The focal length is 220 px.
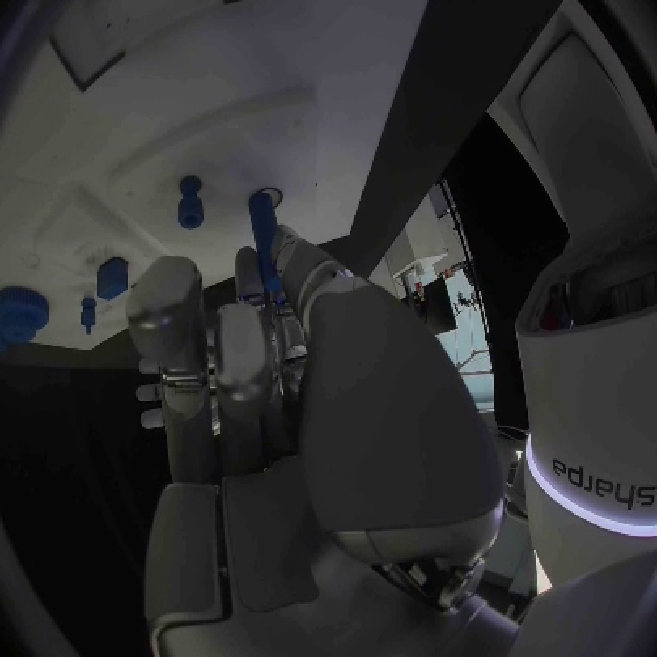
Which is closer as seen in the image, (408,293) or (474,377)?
(408,293)

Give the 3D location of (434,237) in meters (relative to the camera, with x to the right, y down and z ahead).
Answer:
(0.844, -0.581, 1.546)

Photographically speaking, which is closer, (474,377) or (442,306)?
(442,306)

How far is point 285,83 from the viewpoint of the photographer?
0.072 meters

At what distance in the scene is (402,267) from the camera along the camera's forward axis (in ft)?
4.816

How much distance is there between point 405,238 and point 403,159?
138.2 cm

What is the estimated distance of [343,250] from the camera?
28.8 centimetres

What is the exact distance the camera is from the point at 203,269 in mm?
184

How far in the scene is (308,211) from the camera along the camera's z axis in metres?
0.169

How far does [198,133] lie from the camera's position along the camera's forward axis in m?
0.072

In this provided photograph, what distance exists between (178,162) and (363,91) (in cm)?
9.9

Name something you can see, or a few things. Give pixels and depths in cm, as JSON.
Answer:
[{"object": "long blue peg", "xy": [264, 245], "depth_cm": 12.6}, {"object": "short blue stud", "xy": [190, 199], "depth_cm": 8.9}]

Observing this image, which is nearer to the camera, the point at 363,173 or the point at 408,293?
the point at 363,173

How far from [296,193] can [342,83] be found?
7.1 centimetres

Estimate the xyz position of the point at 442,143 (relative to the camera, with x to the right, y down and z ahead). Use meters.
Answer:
(0.097, -0.126, 0.143)

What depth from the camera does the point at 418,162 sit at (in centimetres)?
16.1

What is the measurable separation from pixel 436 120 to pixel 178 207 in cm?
17.2

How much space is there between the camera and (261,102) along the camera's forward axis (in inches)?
2.97
